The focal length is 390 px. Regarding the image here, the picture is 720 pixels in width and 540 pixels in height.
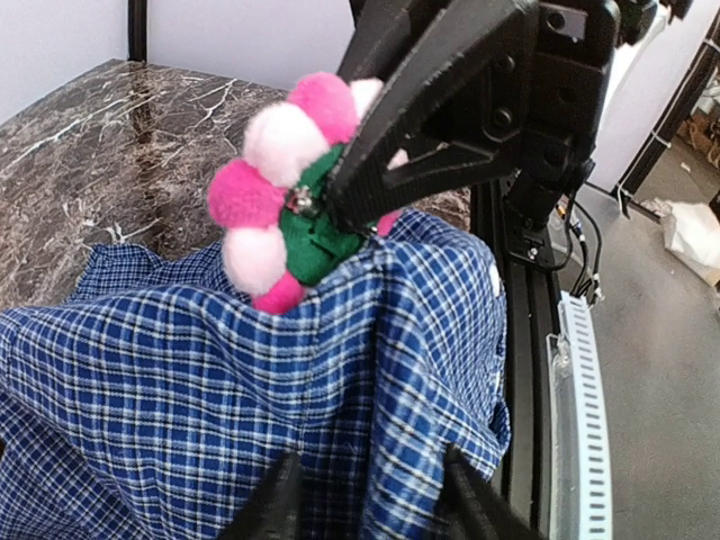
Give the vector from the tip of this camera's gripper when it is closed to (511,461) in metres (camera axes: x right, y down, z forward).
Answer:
(0.118, 0.095, 0.162)

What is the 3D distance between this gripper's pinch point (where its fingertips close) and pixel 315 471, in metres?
0.013

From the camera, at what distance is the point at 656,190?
8.826 feet

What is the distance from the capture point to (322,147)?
8.4 cm

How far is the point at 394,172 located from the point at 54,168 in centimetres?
45.9

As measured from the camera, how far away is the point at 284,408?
0.294 ft

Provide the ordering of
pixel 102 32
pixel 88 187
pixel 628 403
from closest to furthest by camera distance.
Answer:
pixel 628 403, pixel 88 187, pixel 102 32

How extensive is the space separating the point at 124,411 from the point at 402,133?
108mm

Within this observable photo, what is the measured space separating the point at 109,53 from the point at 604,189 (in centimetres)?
100.2

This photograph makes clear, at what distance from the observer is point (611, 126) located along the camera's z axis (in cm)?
54.2

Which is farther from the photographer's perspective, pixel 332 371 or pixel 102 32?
pixel 102 32

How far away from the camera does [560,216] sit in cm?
48.9

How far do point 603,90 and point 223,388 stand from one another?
0.484ft

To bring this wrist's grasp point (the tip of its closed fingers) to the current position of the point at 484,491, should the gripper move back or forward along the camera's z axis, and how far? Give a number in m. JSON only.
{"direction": "back", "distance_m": 0.026}

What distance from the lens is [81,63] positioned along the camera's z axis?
0.516 metres

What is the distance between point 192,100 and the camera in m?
0.511

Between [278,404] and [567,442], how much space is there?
294 mm

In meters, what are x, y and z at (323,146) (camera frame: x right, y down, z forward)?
(-0.007, -0.027, 0.084)

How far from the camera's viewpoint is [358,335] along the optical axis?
92 mm

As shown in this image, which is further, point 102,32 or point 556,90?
point 102,32

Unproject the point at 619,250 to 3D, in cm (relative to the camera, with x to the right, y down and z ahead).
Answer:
(40.7, -2.8, 49.6)

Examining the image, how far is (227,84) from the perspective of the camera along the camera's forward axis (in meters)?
0.565

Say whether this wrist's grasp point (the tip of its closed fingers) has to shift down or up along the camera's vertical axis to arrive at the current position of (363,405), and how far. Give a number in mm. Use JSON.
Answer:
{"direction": "up", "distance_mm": 20}

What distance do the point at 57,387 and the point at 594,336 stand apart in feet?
1.470

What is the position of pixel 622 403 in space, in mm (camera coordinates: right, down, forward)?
(272, 137, 309)

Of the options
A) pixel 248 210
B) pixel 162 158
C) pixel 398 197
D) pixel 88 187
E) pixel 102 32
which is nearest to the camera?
pixel 248 210

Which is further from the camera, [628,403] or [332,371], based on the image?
[628,403]
